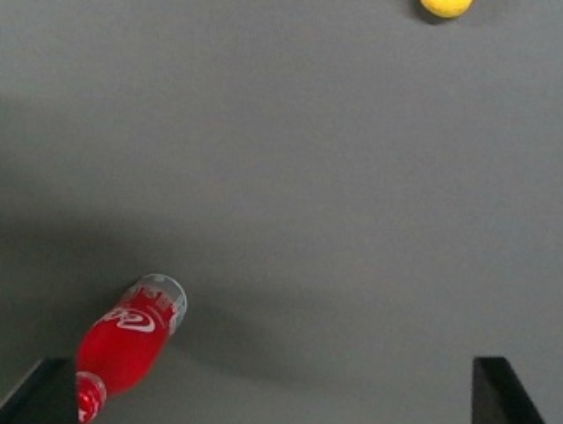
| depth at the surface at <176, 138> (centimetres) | 58.5 |
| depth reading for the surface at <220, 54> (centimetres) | 56.6 |
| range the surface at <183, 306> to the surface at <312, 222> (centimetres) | 13.6 |
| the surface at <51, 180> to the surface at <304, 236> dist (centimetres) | 22.9 |
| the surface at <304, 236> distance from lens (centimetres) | 59.5 |
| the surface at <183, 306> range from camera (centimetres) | 61.0 |
